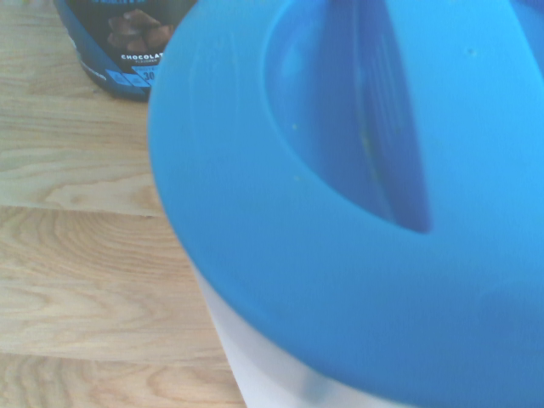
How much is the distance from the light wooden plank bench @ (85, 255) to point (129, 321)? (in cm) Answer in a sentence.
The direct distance between the light wooden plank bench @ (85, 255) and point (129, 321) works out to 5.5 cm.
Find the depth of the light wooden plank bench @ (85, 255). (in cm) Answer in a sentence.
In camera coordinates, the light wooden plank bench @ (85, 255) has a depth of 33.6 cm.
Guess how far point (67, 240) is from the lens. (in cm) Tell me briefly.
The z-distance from the camera to point (67, 240) is 34.2 cm.
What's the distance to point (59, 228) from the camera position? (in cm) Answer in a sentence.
The estimated depth of point (59, 228) from the camera is 34.6 cm.
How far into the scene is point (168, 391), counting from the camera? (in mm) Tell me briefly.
The camera sees point (168, 391) at a depth of 296 mm.
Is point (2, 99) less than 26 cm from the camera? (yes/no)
No.
